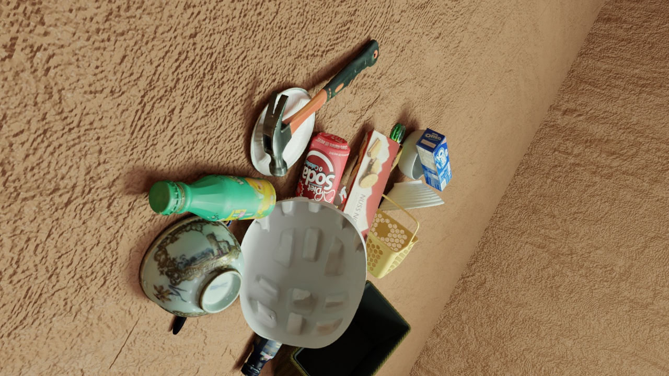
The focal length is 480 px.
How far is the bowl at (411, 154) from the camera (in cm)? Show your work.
Endpoints: (414, 131), (413, 179)
True span ~ 12.9 cm
Span in the image = sqrt((414 - 413)**2 + (179 - 131)**2) = 48 px
Distance from the camera = focal length * true span / span in the image = 480 * 12.9 / 48 = 129.0 cm
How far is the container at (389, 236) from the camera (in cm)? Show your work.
Endpoints: (402, 207), (376, 278)
True span ~ 17.4 cm
Span in the image = sqrt((402 - 376)**2 + (278 - 207)**2) = 76 px
Distance from the camera = focal length * true span / span in the image = 480 * 17.4 / 76 = 109.9 cm
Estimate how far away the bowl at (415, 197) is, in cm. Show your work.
Endpoints: (379, 207), (443, 200)
True span ~ 17.2 cm
Span in the image = sqrt((443 - 379)**2 + (207 - 200)**2) = 64 px
Distance from the camera = focal length * true span / span in the image = 480 * 17.2 / 64 = 129.0 cm
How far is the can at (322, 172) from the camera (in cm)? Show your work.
Endpoints: (333, 134), (314, 200)
True span ~ 12.9 cm
Span in the image = sqrt((333 - 314)**2 + (200 - 134)**2) = 69 px
Distance from the camera = focal length * true span / span in the image = 480 * 12.9 / 69 = 89.7 cm
